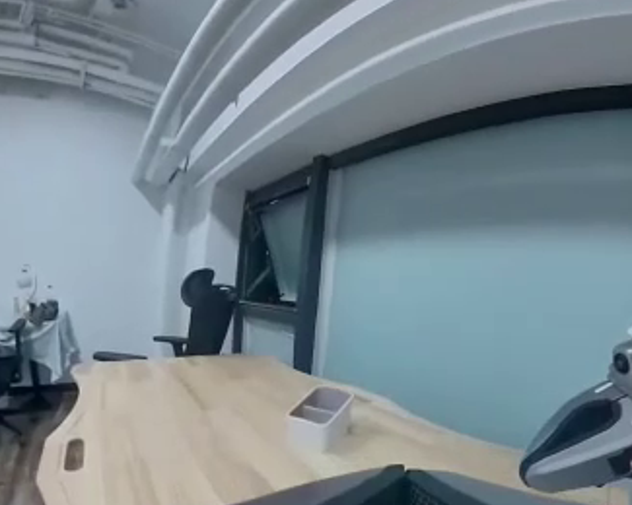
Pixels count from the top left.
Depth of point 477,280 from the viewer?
~94.6 cm
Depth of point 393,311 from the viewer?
~123.6 cm
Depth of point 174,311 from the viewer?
~271.7 cm
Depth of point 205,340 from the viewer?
~136.2 cm
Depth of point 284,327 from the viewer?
~195.2 cm
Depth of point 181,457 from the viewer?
~43.2 cm
